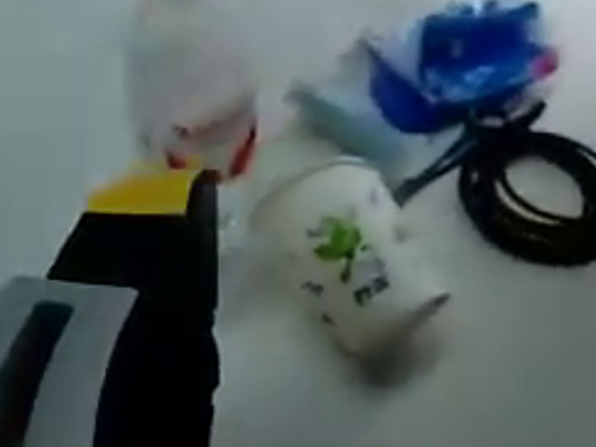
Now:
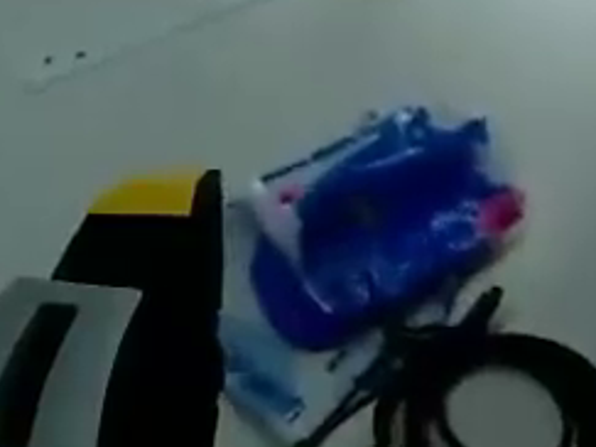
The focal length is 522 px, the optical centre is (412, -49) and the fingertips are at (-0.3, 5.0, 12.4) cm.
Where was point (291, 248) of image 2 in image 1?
[405, 64]
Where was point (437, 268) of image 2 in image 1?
[501, 89]
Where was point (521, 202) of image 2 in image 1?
[558, 58]
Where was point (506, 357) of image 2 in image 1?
[544, 152]
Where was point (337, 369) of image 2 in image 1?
[433, 143]
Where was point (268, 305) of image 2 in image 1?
[382, 105]
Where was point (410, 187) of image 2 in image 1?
[484, 38]
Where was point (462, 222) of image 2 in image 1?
[519, 64]
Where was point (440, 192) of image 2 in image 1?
[504, 45]
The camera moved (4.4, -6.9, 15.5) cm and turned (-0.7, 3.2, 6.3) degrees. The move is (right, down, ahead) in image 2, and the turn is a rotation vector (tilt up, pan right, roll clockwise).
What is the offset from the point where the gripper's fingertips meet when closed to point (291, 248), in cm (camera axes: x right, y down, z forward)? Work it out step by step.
Match in image 1: (405, 64)
Lens distortion: too large to triangulate
Estimated depth ≈ 22.7 cm
Right of the camera ≈ -6.1 cm
Down from the camera ≈ 15.0 cm
From the fingertips = (right, down, depth) - fingertips = (-6.1, 15.0, 22.7) - (-0.3, 5.0, 12.4) = (-5.8, 10.0, 10.3) cm
Would the fingertips close on that exact spot? no
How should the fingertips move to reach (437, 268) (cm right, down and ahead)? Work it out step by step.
Match in image 1: (501, 89)
Lens distortion: too large to triangulate
Estimated depth ≈ 23.3 cm
Right of the camera ≈ 1.3 cm
Down from the camera ≈ 16.3 cm
From the fingertips = (right, down, depth) - fingertips = (1.3, 16.3, 23.3) - (-0.3, 5.0, 12.4) = (1.6, 11.3, 10.9) cm
Would the fingertips close on that exact spot? no
